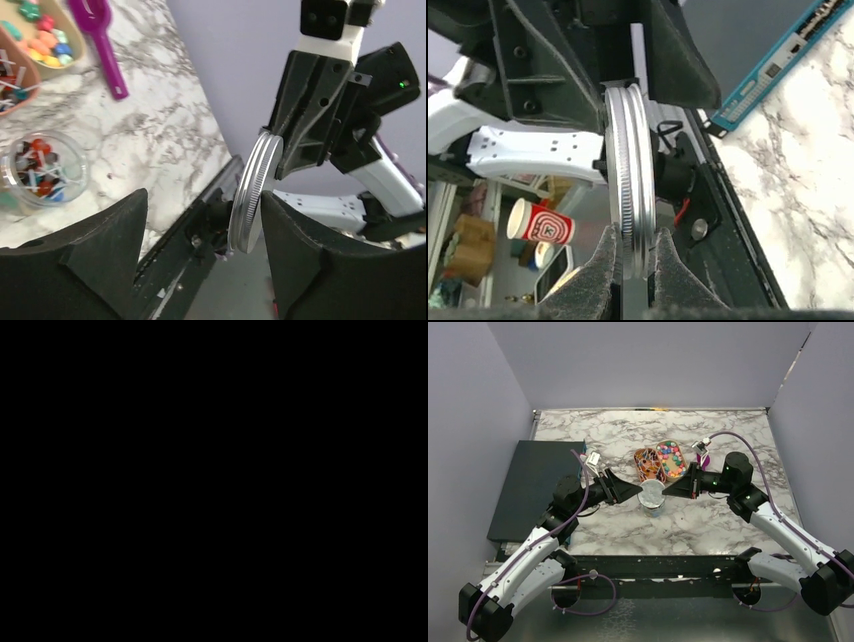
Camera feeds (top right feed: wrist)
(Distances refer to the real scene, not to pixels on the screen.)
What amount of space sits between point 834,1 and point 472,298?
7.106 feet

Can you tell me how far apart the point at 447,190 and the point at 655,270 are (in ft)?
9.054

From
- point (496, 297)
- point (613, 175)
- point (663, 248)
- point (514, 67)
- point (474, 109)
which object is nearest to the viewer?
point (663, 248)

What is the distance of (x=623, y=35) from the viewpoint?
275 millimetres

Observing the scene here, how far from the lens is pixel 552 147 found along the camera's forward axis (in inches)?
20.95

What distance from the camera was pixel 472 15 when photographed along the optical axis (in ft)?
0.946

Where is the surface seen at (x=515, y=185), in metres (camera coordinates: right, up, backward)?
(-0.851, -0.178, -2.734)

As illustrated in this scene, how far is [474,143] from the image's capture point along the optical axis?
553mm

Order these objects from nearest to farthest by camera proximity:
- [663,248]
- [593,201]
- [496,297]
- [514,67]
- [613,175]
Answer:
[663,248], [613,175], [514,67], [593,201], [496,297]

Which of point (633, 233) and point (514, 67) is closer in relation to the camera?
point (633, 233)

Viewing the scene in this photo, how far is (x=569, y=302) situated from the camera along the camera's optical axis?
3.07 inches

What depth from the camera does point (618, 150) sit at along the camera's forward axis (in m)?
0.139

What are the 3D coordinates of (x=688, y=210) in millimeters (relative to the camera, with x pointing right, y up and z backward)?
(69, -72, -566)

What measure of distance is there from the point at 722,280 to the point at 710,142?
20.8 cm

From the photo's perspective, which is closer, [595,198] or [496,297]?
[595,198]

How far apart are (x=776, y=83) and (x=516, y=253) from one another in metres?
2.430

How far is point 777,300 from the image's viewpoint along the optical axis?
1.307 ft

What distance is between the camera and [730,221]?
0.496m

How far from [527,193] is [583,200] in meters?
1.852

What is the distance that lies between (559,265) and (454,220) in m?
1.919

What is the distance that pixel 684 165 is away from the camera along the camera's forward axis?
57.2 cm

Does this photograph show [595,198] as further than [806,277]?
Yes

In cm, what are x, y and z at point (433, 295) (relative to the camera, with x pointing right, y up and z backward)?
(-103.7, -67.7, -198.2)
